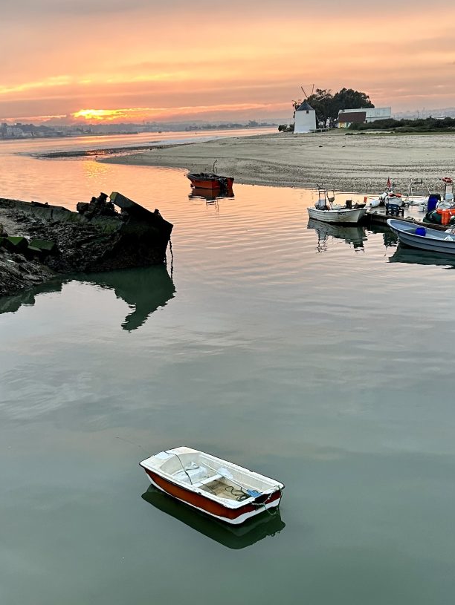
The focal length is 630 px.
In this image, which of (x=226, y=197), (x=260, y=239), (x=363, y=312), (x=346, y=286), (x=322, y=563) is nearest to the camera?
(x=322, y=563)

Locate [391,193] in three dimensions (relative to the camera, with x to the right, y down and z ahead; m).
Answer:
(10.17, -6.79, 38.74)

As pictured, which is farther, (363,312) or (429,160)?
(429,160)

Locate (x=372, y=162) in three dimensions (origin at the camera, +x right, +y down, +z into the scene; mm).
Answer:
(14916, -14358, 63930)

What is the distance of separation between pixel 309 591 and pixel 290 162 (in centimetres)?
6788

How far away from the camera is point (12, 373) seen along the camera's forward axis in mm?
16309

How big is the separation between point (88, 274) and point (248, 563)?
799 inches

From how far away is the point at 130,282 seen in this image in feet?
86.3

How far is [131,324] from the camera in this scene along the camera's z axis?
801 inches

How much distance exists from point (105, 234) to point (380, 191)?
26224 millimetres

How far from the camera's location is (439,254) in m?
28.7

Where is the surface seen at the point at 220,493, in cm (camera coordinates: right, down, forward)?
(-11, 298, 995)

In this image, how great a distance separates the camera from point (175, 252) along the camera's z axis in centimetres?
3062

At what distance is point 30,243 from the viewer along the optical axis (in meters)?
27.9

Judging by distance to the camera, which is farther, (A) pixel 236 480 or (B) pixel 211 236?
(B) pixel 211 236

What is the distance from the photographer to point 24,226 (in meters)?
32.6

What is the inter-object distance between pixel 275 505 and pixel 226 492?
0.79 meters

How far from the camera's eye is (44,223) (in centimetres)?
3232

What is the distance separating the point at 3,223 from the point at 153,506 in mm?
26213

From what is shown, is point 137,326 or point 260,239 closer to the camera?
point 137,326

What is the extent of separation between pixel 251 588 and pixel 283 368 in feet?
24.0

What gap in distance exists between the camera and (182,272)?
87.3 feet

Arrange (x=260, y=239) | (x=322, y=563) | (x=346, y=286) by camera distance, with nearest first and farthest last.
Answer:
(x=322, y=563)
(x=346, y=286)
(x=260, y=239)
